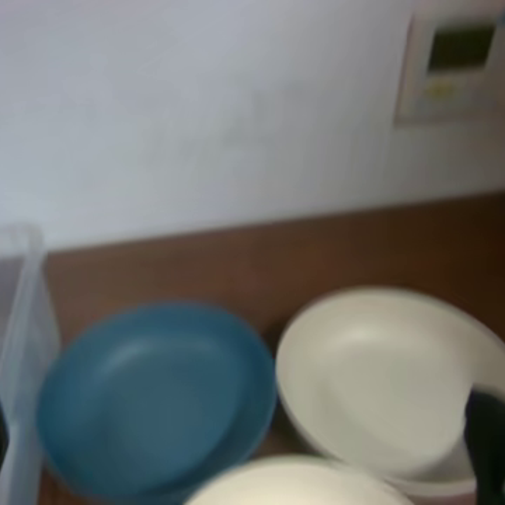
the blue bowl at column 157, row 404 along-axis offset from the fingertips ... 25 cm
measured fingertip distance to the white bowl at column 387, row 355 ... 40 cm
the blue bowl at column 157, row 404 left-right relation to gripper ... left
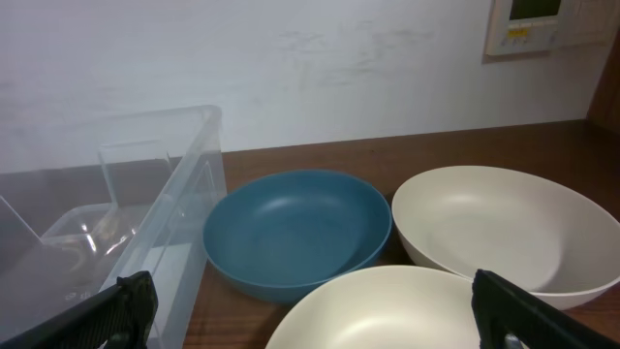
the white bowl at column 489, row 218 along-axis offset from the fingertips ... 25 cm
measured fingertip distance to the blue bowl at column 297, row 228 ... 30 cm
the white bowl at column 489, row 218 left-right relation to gripper ... right
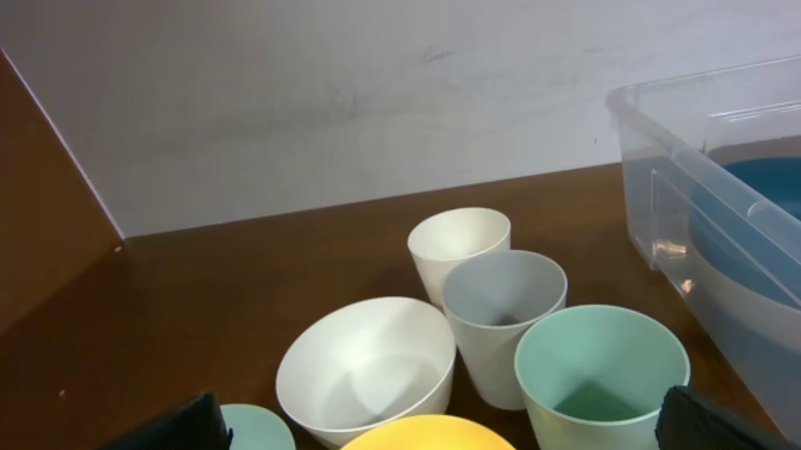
the white bowl at column 369, row 361 along-axis offset from the fingertips ... 21 cm
measured fingertip distance to the mint cup at column 600, row 358 ... 18 cm
the white bowl at column 369, row 361 left-right relation to gripper ... left
